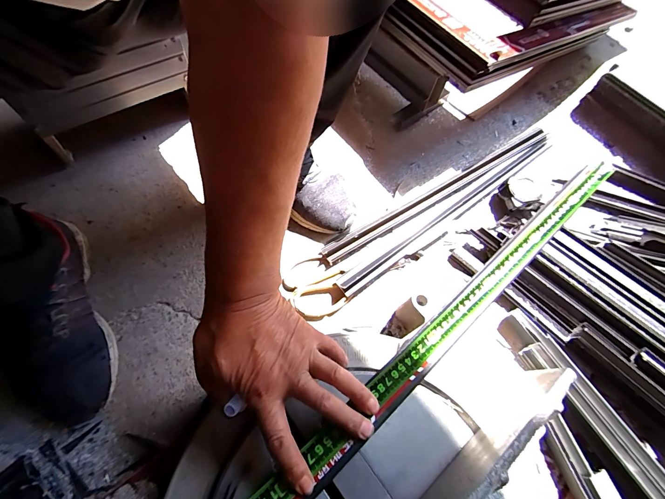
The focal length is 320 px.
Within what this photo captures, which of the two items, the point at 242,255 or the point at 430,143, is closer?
the point at 242,255

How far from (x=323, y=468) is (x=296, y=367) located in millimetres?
92

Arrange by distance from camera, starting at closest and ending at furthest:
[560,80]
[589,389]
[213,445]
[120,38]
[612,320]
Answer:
[213,445], [120,38], [589,389], [612,320], [560,80]

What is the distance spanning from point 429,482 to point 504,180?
531mm

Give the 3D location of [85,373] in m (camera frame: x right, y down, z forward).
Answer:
(-0.297, 0.148, 0.384)

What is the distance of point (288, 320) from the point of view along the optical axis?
30.2 cm

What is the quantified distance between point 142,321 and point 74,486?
0.627ft

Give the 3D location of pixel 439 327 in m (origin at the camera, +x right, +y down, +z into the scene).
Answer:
(0.118, 0.085, 0.352)

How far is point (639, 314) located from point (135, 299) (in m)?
0.730

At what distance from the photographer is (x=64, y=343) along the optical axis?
1.241 feet

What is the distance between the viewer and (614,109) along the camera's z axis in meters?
0.729

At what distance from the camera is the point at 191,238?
0.515 metres

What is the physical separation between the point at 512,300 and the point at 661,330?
0.682 feet

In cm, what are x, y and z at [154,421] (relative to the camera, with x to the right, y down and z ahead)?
(-22.3, 21.5, 39.9)

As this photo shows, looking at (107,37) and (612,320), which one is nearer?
(107,37)

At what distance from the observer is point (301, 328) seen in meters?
0.307

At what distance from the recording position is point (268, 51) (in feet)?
0.626

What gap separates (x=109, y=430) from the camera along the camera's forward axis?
0.394 m

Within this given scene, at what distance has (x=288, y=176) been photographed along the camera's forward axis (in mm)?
247

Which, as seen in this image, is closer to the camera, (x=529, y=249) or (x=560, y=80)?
(x=529, y=249)

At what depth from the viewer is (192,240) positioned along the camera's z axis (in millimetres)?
513

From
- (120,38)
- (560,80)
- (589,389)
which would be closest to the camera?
(120,38)

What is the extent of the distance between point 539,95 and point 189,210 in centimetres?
83.3
